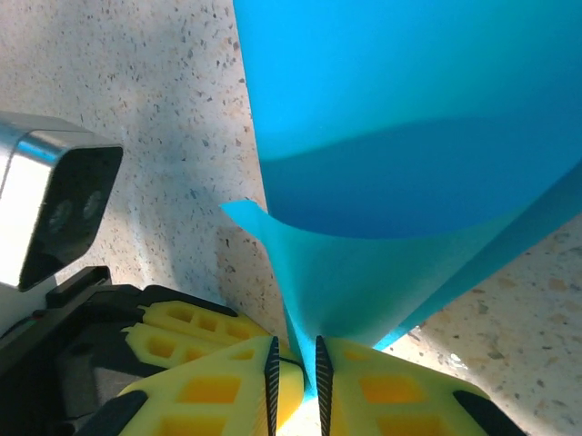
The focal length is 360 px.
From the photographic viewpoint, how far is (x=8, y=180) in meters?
0.083

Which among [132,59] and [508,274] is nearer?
[508,274]

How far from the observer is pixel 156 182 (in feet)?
0.601

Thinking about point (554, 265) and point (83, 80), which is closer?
point (554, 265)

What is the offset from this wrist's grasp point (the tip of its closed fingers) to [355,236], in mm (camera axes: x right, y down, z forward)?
(16, -30, 8)

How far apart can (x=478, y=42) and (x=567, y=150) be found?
0.087 ft

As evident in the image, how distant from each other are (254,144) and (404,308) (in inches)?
2.90

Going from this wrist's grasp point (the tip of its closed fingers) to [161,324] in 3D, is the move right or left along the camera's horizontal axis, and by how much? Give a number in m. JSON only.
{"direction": "left", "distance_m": 0.048}

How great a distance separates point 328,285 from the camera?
4.24 inches

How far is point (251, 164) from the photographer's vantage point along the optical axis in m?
0.130

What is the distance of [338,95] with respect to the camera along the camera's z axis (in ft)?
0.307

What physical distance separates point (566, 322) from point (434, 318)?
0.028 meters

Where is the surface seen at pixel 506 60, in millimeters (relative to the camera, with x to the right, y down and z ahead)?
(41, -31, 67)

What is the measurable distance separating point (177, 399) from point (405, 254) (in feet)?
0.195

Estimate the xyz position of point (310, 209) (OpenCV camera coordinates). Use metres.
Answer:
(0.006, -0.004, 0.110)

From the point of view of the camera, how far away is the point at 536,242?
0.073 m

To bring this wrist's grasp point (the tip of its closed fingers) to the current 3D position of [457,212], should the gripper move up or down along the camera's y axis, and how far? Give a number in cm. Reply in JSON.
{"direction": "up", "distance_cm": 3.7}

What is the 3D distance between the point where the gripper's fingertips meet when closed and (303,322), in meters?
0.027

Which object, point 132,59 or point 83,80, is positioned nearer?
point 132,59

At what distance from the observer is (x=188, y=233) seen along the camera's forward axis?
0.565 feet

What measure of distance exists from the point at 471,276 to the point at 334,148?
0.048 meters

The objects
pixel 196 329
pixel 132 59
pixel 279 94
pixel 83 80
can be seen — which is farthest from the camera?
pixel 83 80

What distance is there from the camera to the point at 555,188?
6.6 cm

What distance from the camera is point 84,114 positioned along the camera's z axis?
234 millimetres

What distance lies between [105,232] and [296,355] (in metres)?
0.186

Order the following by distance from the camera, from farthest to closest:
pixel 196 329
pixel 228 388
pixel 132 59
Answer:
1. pixel 132 59
2. pixel 196 329
3. pixel 228 388

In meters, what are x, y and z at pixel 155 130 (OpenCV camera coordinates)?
(-0.066, -0.044, 0.172)
